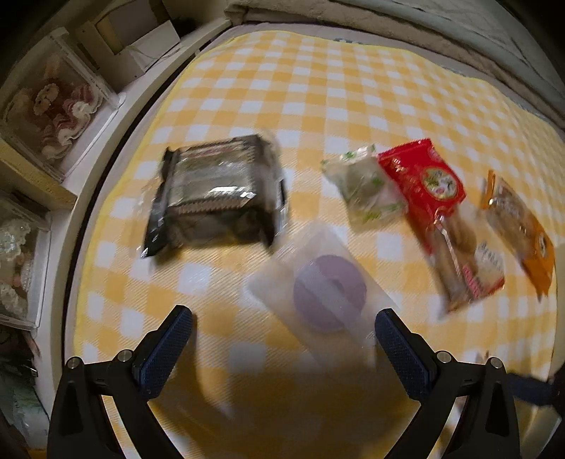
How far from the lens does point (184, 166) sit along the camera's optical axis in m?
0.115

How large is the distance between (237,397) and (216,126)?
190mm

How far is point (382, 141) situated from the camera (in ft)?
0.502

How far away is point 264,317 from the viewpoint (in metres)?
0.114

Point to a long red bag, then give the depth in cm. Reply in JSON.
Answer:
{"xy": [438, 215], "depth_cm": 10.9}

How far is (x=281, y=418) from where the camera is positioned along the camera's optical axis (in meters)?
0.095

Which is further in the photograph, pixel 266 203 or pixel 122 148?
pixel 122 148

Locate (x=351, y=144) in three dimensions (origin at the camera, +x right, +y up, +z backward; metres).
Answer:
(0.051, 0.077, -0.152)

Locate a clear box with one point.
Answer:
(57, 109)

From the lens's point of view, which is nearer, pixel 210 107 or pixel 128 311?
pixel 128 311

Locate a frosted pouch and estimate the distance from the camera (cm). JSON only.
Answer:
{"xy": [320, 286], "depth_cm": 11.8}

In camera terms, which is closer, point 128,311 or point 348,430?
point 348,430

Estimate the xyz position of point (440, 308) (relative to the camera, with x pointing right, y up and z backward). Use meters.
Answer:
(0.094, -0.037, -0.109)

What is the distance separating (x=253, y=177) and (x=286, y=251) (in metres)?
0.044

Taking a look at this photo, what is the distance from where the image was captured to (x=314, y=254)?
0.125 metres

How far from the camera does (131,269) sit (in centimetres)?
12.0

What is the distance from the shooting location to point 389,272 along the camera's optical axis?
11.8 cm

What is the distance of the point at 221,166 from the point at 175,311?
7.8 cm

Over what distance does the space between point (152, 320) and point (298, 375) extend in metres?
0.087

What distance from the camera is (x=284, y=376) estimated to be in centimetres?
10.4

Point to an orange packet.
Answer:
(519, 226)
